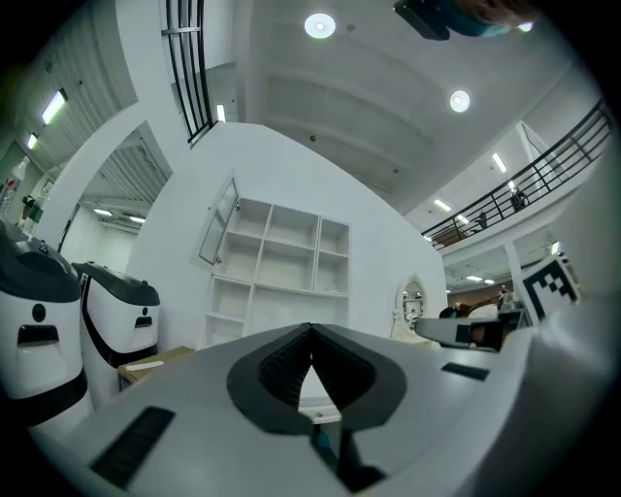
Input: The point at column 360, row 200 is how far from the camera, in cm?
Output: 178.4 centimetres
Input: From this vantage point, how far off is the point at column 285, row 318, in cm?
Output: 110.8 centimetres
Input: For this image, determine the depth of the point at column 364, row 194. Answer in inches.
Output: 73.0 inches
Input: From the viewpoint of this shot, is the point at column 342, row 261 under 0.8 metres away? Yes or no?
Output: no
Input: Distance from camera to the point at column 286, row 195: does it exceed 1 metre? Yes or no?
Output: yes
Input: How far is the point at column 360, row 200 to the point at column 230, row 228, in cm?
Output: 153.6 centimetres
